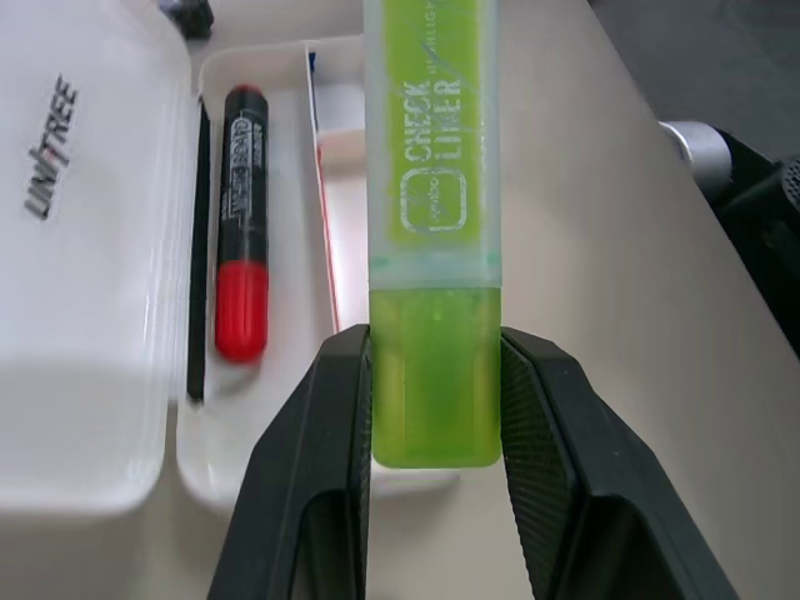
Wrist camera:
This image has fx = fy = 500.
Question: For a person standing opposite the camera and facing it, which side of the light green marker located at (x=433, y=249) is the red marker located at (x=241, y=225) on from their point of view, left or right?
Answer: Right.

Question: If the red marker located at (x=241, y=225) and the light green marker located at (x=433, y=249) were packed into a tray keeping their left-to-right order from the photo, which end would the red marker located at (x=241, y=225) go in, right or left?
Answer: Left.

